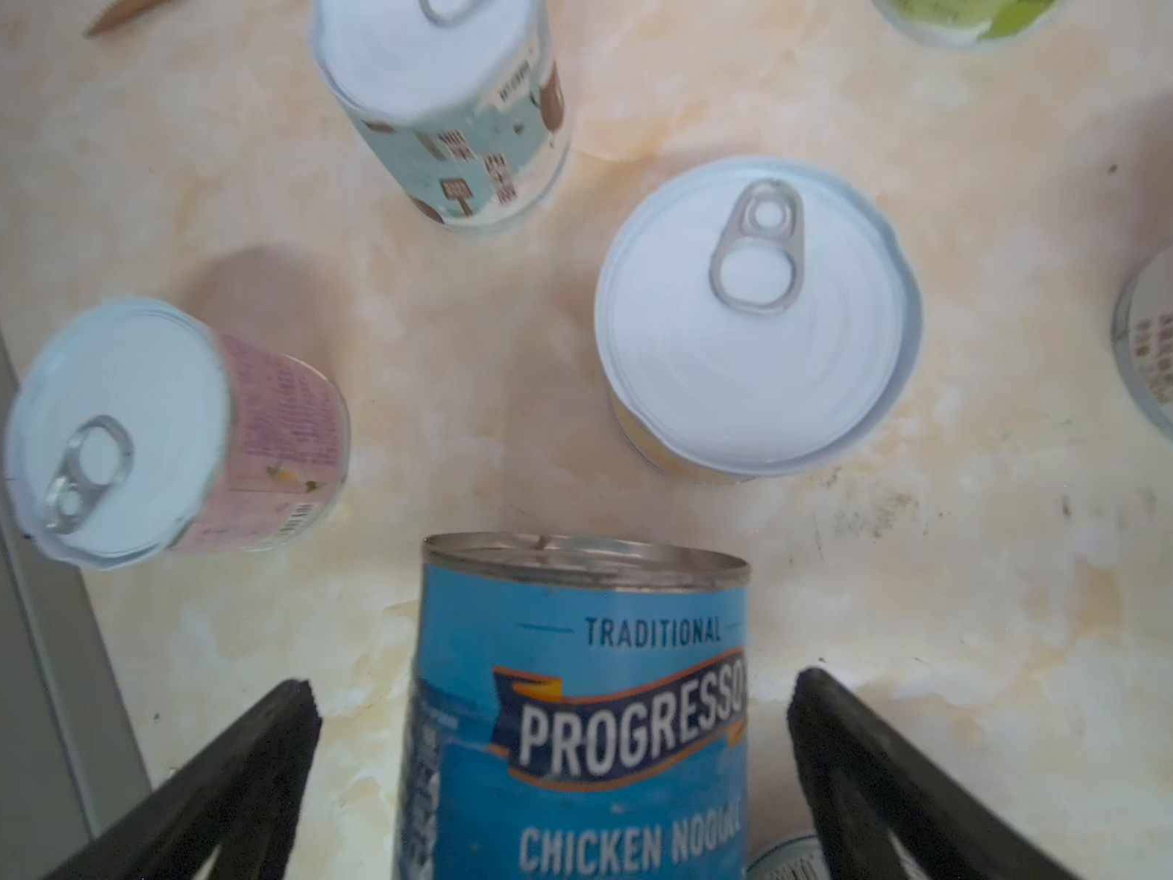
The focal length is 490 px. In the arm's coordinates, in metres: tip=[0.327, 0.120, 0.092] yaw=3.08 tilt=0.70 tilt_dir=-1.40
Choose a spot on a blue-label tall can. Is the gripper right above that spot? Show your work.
Blue-label tall can: at (583, 686)
Where the gripper would land: (545, 698)
Error right in the image ≈ 0.008 m
Error up in the image ≈ 0.002 m
Image right, in the arm's axes = (cos(yaw), sin(yaw)) = (cos(3.08), sin(3.08)) = (-0.998, 0.062)
Image up, in the arm's axes = (-sin(yaw), cos(yaw)) = (-0.062, -0.998)
Move = error right × image right + error up × image up = 0.008 × (-0.998, 0.062) + 0.002 × (-0.062, -0.998) = (-0.008, -0.002) m
New position = tip + move = (0.327, 0.120) + (-0.008, -0.002) = (0.319, 0.118) m
Distance to move = √((-0.008)² + (-0.002)²) = 0.008 m
Lined up (within 0.02 m)? 0.008 < 0.02, so yes
